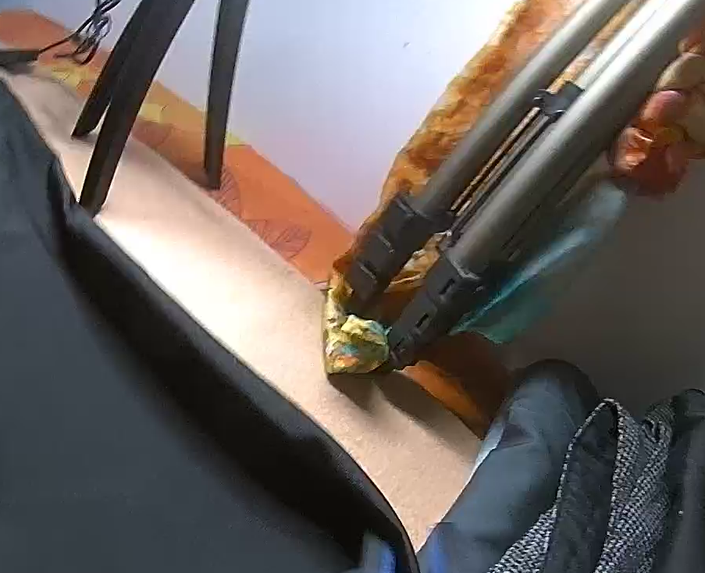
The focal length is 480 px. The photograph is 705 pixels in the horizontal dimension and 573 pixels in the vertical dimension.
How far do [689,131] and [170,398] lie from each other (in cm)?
24.5

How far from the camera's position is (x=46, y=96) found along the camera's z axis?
0.965 ft

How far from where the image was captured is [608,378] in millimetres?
279

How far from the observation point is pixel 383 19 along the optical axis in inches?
10.48

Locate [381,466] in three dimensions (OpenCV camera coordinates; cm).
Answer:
(1.2, 8.0, 20.5)

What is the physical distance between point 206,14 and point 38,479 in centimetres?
33.7

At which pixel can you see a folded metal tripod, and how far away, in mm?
(542, 124), 194 mm

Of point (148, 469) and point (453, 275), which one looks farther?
point (453, 275)

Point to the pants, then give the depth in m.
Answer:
[12,374], 0.144 m

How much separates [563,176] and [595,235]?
39 mm

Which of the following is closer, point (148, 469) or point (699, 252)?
point (148, 469)

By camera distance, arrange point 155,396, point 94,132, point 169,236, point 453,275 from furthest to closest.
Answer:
point 94,132
point 169,236
point 453,275
point 155,396

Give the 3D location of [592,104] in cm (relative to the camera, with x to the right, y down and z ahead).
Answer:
(9.5, -8.2, 17.5)

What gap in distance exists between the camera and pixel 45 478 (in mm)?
126

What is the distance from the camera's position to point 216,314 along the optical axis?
0.22 metres

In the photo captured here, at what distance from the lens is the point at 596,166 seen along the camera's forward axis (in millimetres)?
198

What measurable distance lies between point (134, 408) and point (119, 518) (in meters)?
0.04

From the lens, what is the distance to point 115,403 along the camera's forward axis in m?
0.16

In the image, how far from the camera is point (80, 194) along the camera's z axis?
0.24 metres
